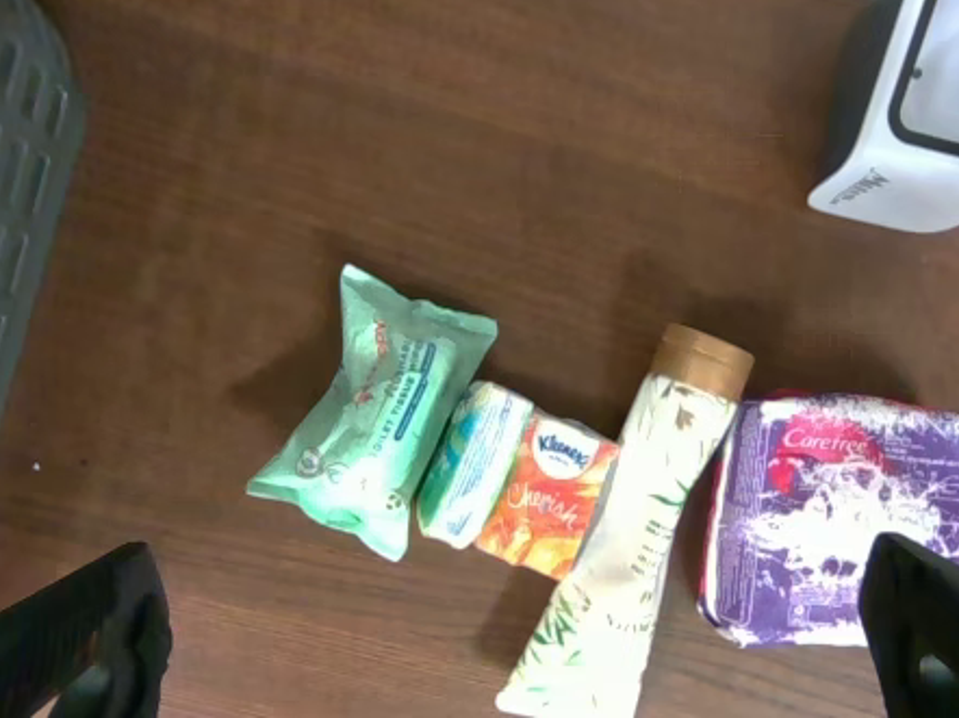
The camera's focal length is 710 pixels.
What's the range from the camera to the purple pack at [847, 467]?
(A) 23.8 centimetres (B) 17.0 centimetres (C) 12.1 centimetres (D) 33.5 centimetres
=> (D) 33.5 centimetres
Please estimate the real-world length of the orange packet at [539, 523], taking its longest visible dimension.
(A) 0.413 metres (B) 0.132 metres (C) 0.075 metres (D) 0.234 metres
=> (C) 0.075 metres
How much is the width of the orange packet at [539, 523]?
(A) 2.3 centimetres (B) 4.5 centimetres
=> (B) 4.5 centimetres
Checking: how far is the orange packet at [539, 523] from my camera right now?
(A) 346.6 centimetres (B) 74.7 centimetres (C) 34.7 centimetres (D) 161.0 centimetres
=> (C) 34.7 centimetres
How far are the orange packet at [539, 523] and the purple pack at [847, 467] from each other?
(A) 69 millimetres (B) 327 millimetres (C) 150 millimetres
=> (C) 150 millimetres
